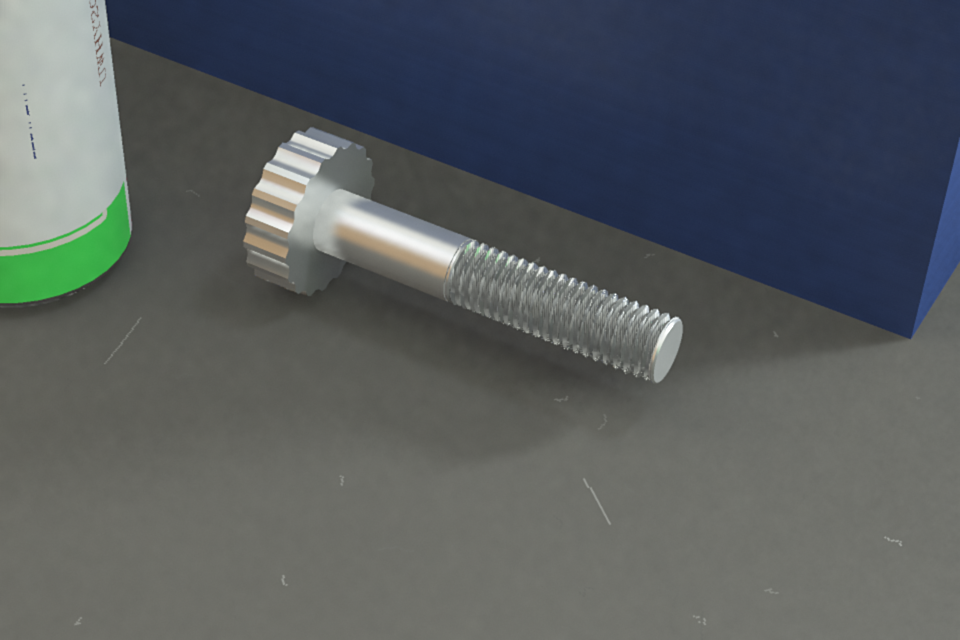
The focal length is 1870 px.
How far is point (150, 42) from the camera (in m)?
0.53
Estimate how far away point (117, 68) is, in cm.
52.3
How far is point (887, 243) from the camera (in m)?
0.43
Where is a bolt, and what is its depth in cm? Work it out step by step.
Pixel: (342, 223)
Endpoints: (254, 188), (673, 360)
Size in pixels = sqrt((673 - 254)^2 + (360 - 188)^2) = 453 px
Real size: about 10.4 cm
Depth = focal length * real size / size in pixels = 1870 * 10.4 / 453 = 42.9 cm
